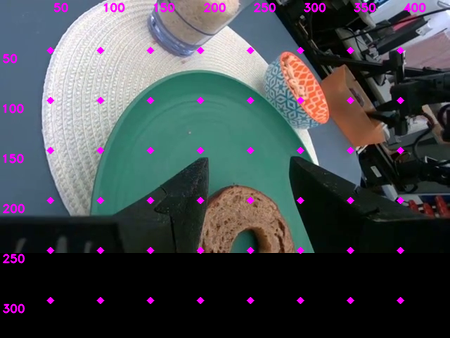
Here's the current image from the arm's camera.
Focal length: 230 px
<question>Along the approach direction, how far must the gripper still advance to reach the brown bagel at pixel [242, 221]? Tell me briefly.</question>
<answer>Approx. 53mm.</answer>
